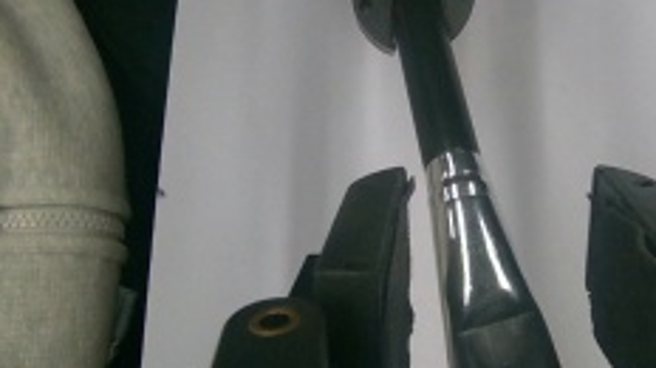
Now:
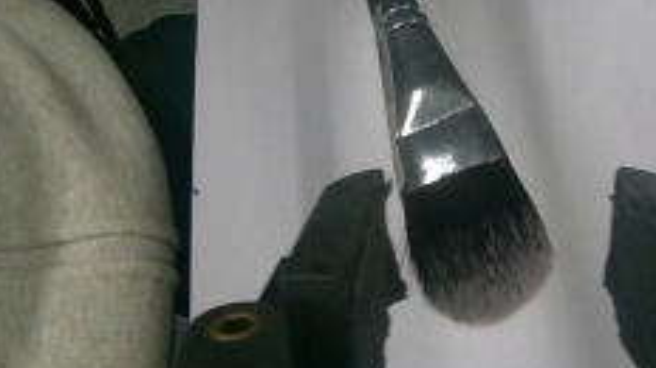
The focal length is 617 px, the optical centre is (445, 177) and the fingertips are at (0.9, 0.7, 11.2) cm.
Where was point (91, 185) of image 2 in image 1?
[40, 147]
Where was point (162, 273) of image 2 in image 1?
[112, 251]
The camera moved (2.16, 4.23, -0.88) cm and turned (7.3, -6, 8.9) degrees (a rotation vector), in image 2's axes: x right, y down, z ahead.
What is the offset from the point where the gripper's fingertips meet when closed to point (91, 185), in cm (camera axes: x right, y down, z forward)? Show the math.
In image 1: (40, 147)
Lens distortion: small
With the camera's turn undone = (40, 147) rotated by (-7.3, 6, -8.9) degrees = (130, 280)
Disparity in y = 280 - 185 = 95 px
Pixels from centre = 280 - 177 = 103 px
Depth = (focal length * move down - pixels from centre * move ahead) / disparity = (617 * 4.23 - 103 * (-0.88)) / 95 = (2609.91 - (-90.64)) / 95 = 2700.55 / 95 = 28.4 cm
Right of the camera = (x - centre x) * depth / focal length = (91 - 445) * 28.4 / 617 = -16.3 cm
Down from the camera = (y - centre y) * depth / focal length = (185 - 177) * 28.4 / 617 = 0.4 cm
From the fingertips = (right, down, depth) - fingertips = (-16.3, 0.4, 28.4) - (0.9, 0.7, 11.2) = (-17.2, -0.3, 17.2) cm
Would closing now pinch that exact spot? no
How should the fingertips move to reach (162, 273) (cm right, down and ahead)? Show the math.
In image 1: (112, 251)
Lens distortion: small
With the camera's turn undone = (112, 251) rotated by (-7.3, 6, -8.9) degrees = (204, 372)
Disparity in y = 372 - 273 = 99 px
Pixels from centre = 372 - 177 = 195 px
Depth = (focal length * move down - pixels from centre * move ahead) / disparity = (617 * 4.23 - 195 * (-0.88)) / 99 = (2609.91 - (-171.6)) / 99 = 2781.51 / 99 = 28.1 cm
Right of the camera = (x - centre x) * depth / focal length = (162 - 445) * 28.1 / 617 = -12.9 cm
Down from the camera = (y - centre y) * depth / focal length = (273 - 177) * 28.1 / 617 = 4.4 cm
From the fingertips = (right, down, depth) - fingertips = (-12.9, 4.4, 28.1) - (0.9, 0.7, 11.2) = (-13.8, 3.7, 16.9) cm
Would closing now pinch that exact spot? no
